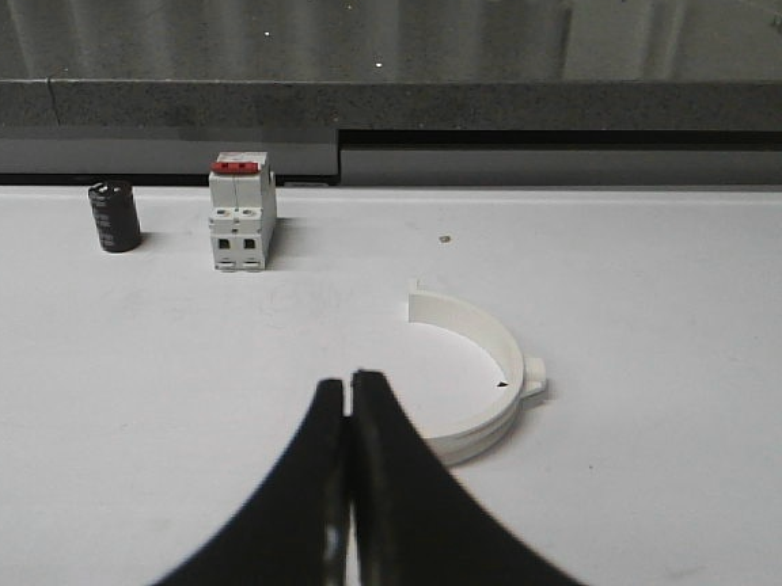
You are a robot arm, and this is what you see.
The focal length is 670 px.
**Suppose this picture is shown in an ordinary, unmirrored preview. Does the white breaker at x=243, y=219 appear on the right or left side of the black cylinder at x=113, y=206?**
right

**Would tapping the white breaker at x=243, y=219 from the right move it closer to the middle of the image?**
no

